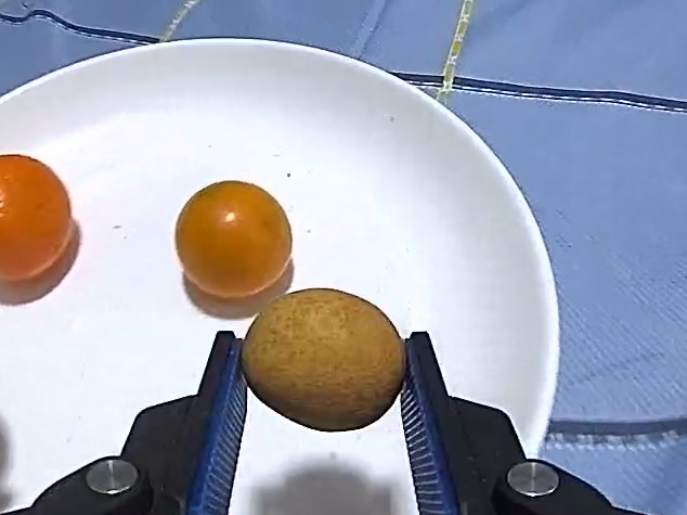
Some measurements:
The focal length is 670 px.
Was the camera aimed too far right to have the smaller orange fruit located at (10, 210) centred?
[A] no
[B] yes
B
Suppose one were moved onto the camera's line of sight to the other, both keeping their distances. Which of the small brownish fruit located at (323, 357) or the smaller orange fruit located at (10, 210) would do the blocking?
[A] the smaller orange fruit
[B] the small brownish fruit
B
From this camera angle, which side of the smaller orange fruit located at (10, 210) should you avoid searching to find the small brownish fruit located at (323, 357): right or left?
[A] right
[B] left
B
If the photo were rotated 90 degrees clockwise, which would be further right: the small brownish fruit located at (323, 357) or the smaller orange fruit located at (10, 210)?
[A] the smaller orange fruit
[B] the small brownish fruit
A
